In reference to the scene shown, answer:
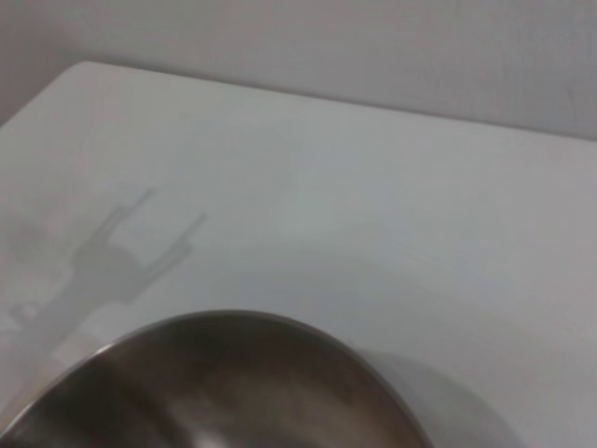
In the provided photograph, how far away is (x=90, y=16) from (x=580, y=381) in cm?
51.2

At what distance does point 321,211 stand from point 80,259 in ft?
0.59

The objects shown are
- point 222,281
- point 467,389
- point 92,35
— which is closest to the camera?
point 467,389

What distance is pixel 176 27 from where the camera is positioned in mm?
487

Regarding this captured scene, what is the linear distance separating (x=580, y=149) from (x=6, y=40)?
2.125 feet

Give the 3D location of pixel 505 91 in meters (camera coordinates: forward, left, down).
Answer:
(0.359, -0.126, -0.084)

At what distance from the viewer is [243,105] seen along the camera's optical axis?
1.581ft

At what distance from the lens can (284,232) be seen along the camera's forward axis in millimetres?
377

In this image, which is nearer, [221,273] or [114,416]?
[114,416]

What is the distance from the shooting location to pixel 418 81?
39.0cm

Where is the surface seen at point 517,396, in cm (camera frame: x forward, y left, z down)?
(27.9, -10.4, 8.4)

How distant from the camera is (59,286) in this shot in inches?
15.79

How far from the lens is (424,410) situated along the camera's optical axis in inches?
11.27

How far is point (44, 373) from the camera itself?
14.01 inches

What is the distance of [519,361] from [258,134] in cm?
25.9

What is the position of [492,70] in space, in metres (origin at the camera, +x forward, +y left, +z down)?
(0.351, -0.115, -0.095)

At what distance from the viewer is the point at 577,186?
344 millimetres

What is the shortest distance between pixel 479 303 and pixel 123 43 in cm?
42.3

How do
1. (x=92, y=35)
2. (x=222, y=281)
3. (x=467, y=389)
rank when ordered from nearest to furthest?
(x=467, y=389) < (x=222, y=281) < (x=92, y=35)

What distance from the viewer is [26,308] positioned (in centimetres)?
39.5

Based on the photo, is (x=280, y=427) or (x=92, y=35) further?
(x=92, y=35)

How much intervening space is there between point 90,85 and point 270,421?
1.385ft

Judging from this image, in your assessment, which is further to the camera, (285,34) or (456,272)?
(285,34)
